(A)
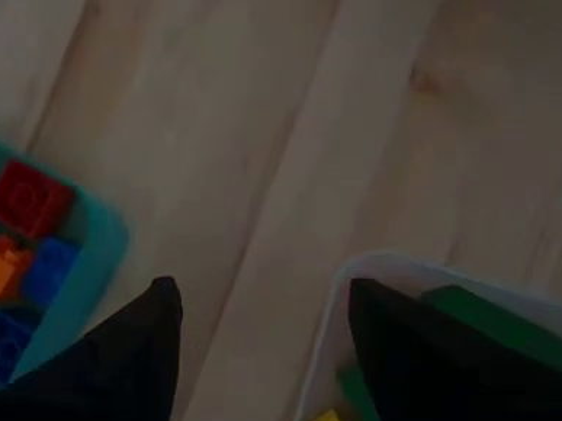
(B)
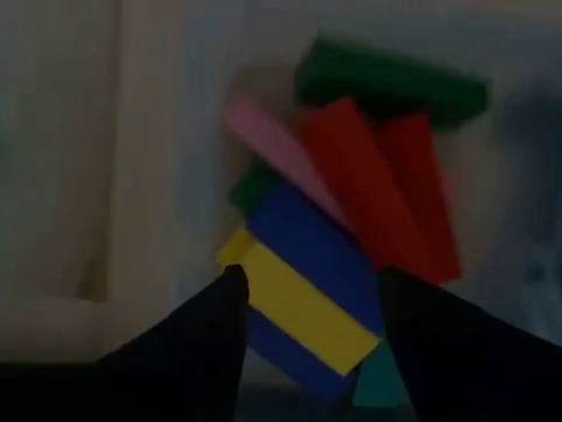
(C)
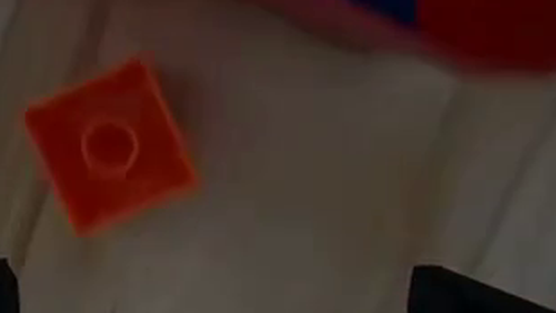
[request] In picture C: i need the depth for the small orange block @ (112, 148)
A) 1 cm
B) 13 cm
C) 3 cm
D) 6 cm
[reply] B
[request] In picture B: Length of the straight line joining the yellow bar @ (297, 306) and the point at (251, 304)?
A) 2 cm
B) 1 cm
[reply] A
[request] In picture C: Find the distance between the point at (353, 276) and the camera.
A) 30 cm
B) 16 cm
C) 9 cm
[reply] B
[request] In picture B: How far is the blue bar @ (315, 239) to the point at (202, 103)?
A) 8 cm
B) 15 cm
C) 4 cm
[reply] A
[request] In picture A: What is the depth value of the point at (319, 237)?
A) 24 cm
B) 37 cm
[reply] A
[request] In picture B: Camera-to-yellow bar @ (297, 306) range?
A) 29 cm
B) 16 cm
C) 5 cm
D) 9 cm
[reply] B
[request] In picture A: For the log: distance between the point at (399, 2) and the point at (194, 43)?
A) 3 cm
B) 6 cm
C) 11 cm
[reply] C
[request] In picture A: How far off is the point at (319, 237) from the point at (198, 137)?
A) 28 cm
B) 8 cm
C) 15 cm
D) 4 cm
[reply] B
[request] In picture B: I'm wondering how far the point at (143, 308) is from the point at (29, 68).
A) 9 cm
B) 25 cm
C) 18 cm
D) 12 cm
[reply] D
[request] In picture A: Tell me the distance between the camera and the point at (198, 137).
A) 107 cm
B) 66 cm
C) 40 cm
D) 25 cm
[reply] D
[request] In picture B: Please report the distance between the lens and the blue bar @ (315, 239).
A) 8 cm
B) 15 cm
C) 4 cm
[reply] B
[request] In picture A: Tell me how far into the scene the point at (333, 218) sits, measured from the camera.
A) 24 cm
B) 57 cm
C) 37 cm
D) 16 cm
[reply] A
